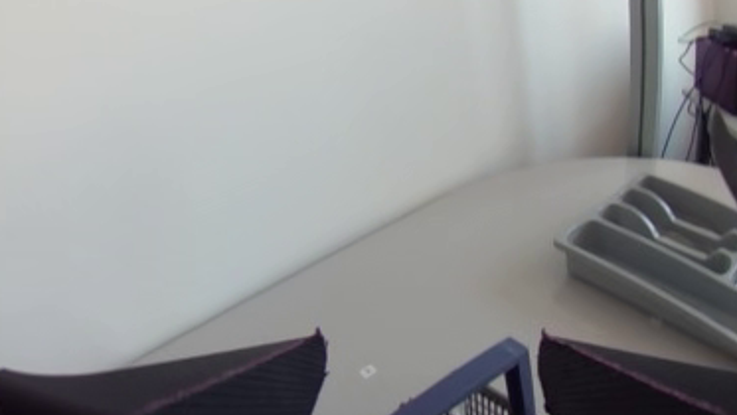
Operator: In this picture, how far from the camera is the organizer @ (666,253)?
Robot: 19.8 inches
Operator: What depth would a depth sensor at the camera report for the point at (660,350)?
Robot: 16.9 inches
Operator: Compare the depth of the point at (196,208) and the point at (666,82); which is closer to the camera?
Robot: the point at (196,208)
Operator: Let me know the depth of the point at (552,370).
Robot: 3.3 inches
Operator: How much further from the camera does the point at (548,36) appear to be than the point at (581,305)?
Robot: 15.4 inches
